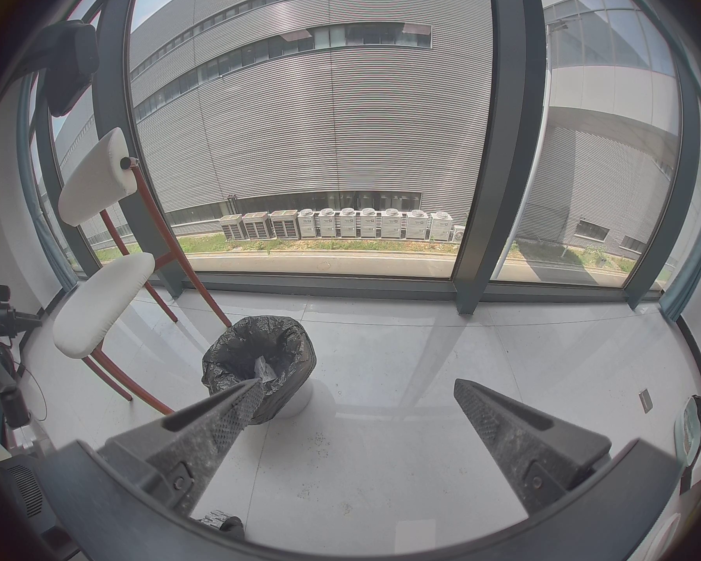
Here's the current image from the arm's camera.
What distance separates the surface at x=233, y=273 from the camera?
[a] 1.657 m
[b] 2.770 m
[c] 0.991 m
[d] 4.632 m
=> c
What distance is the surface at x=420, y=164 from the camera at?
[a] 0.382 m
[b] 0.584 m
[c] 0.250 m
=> b
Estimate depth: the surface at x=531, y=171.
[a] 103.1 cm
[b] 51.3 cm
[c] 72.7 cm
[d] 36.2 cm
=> b
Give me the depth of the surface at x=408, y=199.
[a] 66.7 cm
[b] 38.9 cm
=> a
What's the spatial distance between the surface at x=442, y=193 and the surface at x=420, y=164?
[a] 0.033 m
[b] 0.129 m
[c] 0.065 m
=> b
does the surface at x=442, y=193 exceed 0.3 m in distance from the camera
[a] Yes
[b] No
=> a
